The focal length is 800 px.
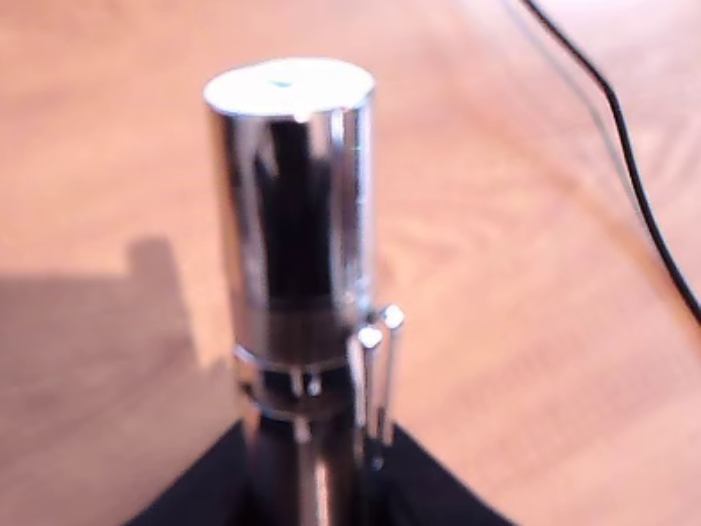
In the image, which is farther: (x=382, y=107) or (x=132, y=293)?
(x=382, y=107)

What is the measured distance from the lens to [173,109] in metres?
0.348

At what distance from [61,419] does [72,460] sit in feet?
0.051

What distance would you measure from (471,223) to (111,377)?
167 millimetres

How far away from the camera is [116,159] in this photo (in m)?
0.332

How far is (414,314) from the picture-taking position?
335 millimetres

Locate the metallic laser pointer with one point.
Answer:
(291,198)

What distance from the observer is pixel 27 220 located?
312mm

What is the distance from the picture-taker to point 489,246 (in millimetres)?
356

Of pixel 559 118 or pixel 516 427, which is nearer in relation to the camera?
pixel 516 427

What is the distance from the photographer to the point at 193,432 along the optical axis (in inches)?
11.61

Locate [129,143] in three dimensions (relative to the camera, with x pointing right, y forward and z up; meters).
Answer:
(-0.094, 0.336, 0.051)

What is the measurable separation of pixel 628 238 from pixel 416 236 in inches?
3.92

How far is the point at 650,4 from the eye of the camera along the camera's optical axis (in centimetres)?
43.8

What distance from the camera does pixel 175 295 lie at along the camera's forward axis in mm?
314

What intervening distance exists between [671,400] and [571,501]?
0.214 feet

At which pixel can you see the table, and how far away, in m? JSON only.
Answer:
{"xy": [25, 138], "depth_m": 0.326}

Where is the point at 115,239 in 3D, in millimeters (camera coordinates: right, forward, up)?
(-94, 317, 9)
